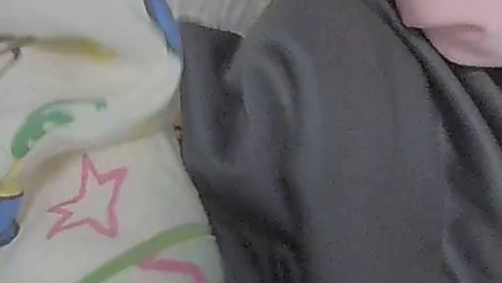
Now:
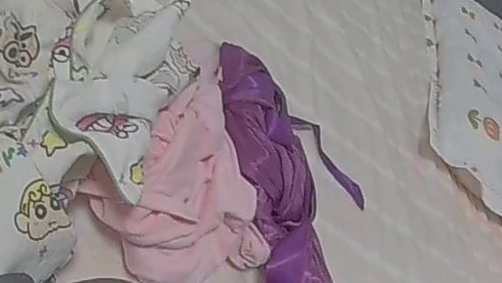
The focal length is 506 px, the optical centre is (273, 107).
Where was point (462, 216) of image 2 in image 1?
out of view
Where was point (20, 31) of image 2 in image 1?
out of view
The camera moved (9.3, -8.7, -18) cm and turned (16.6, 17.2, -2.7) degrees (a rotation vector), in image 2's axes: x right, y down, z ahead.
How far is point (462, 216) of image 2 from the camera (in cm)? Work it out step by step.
Match in image 1: out of view, so can't triangulate
Depth by eye ≈ 85.7 cm
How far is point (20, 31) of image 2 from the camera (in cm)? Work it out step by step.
Match in image 1: out of view, so can't triangulate
Depth by eye ≈ 38.2 cm
